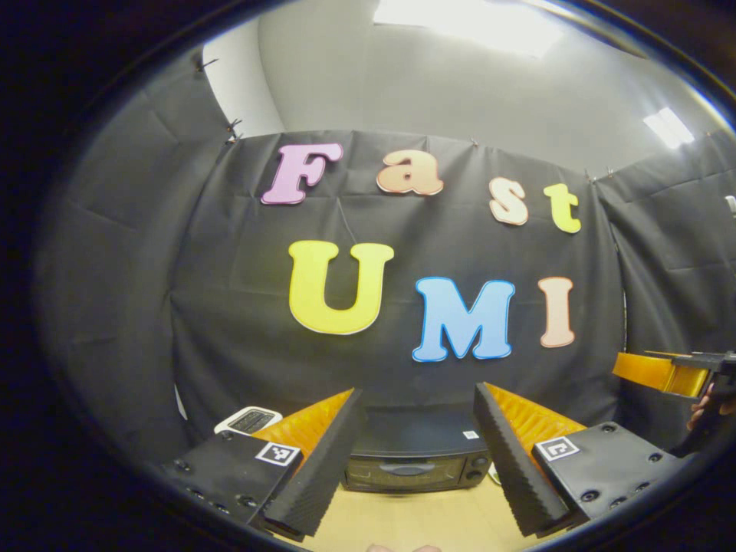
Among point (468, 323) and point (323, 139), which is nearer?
point (468, 323)

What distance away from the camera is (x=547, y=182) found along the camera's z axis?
605 mm

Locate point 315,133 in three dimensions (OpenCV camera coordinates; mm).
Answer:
(-203, -543, 694)

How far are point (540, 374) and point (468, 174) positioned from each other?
0.737 metres

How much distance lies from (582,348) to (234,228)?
3.851ft

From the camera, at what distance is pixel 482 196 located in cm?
61.5

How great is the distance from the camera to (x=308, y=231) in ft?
2.086

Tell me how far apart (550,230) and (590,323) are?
1.240 ft

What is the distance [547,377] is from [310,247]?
82.8cm

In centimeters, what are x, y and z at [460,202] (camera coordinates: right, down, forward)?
(24.9, -23.4, 61.8)

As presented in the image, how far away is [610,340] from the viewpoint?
1.584 feet

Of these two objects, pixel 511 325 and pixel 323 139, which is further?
pixel 323 139

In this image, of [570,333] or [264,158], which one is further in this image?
[264,158]

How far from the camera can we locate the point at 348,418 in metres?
0.112

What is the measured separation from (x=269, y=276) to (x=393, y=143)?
57.6 centimetres

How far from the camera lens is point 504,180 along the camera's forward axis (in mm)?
621

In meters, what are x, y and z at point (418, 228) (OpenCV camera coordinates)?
(0.131, -0.144, 0.621)

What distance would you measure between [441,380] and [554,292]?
444 millimetres

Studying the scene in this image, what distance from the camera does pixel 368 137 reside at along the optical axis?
672 millimetres

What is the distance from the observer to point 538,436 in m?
0.060

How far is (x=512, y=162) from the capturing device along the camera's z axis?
630 mm
